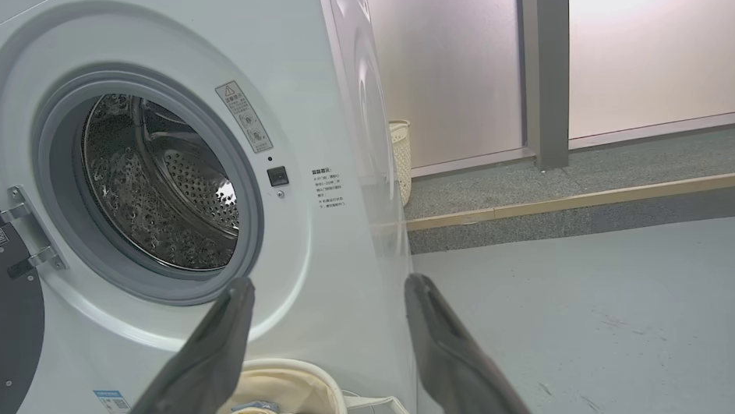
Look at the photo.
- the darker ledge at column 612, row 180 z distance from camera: 44.3 inches.
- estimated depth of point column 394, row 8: 49.9 inches.
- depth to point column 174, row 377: 2.7 inches.
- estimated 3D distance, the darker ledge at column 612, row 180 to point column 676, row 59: 18.0 inches.
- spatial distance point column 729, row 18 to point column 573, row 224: 29.6 inches.
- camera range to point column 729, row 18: 46.0 inches.
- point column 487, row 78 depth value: 52.6 inches.
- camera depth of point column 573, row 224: 44.0 inches.
